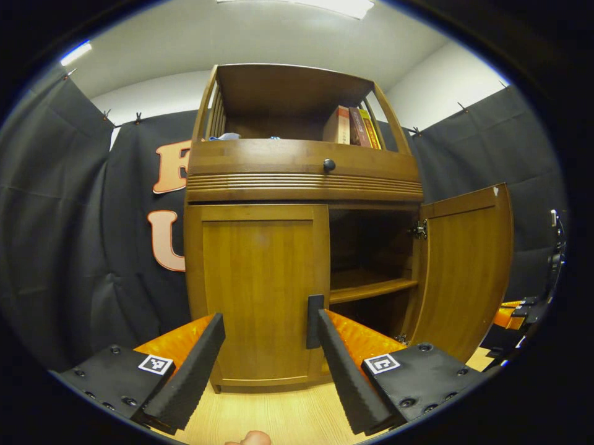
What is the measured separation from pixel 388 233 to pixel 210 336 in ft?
2.07

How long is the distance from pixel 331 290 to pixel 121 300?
0.93 meters

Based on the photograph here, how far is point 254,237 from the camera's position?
36.2 centimetres

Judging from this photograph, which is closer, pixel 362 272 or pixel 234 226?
pixel 234 226

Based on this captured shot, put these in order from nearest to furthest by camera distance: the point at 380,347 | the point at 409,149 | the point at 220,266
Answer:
the point at 380,347 < the point at 220,266 < the point at 409,149

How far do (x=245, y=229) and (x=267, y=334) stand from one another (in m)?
0.25

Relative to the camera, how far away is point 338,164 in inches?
16.54

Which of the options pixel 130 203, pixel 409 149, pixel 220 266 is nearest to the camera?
pixel 220 266

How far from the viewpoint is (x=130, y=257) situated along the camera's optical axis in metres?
0.71

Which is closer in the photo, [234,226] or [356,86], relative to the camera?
[234,226]

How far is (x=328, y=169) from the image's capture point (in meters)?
0.40

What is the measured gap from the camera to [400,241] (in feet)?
1.81

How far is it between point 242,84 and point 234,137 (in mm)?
402

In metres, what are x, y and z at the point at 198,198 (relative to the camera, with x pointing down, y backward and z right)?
(-0.053, -0.340, -0.185)

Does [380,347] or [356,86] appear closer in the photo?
[380,347]

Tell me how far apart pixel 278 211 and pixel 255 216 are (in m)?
0.05

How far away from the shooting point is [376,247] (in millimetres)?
679

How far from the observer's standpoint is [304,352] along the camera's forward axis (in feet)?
1.20

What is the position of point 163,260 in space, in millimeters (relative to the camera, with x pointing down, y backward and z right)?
(211, -781, -636)

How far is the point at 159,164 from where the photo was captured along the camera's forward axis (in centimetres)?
82.3

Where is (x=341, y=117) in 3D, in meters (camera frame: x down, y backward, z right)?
(-0.439, -0.630, 0.179)

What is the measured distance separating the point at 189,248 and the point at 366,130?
27.70 inches

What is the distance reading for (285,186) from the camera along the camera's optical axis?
1.259 ft
